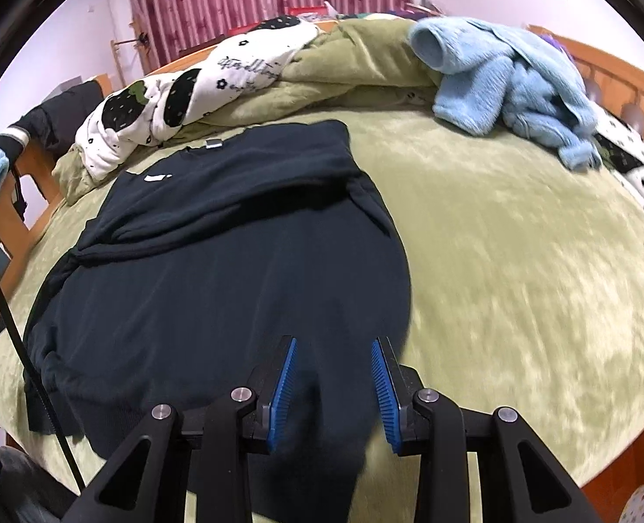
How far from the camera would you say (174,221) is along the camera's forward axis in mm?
308

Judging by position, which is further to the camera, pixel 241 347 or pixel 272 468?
pixel 241 347

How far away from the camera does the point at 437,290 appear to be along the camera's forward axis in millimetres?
211

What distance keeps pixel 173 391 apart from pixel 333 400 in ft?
0.350

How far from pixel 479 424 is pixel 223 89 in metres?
0.693

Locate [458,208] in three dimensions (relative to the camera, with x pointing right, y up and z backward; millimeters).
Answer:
(156, 62, -277)

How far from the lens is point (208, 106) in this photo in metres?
0.536

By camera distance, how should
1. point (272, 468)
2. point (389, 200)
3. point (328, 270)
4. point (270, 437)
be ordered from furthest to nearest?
point (389, 200), point (328, 270), point (272, 468), point (270, 437)

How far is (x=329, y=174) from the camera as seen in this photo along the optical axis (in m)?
0.284

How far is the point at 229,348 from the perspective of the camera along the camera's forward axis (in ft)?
0.635

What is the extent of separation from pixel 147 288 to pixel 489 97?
62.2 centimetres

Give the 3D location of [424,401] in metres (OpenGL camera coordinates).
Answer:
(0.031, -0.043, -0.071)

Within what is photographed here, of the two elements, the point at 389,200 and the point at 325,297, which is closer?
the point at 325,297

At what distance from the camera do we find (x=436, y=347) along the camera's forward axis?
7.04 inches

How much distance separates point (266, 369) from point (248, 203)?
0.235m

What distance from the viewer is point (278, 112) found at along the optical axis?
55.5cm

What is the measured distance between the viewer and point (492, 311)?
18.7 cm

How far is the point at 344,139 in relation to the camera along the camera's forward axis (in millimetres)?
393

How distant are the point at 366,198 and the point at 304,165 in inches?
3.19

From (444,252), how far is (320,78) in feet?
1.639

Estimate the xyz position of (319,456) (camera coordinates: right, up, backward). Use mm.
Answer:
(-3, -112, -126)

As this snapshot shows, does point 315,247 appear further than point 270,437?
Yes

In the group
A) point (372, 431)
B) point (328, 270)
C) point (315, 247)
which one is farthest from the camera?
point (315, 247)
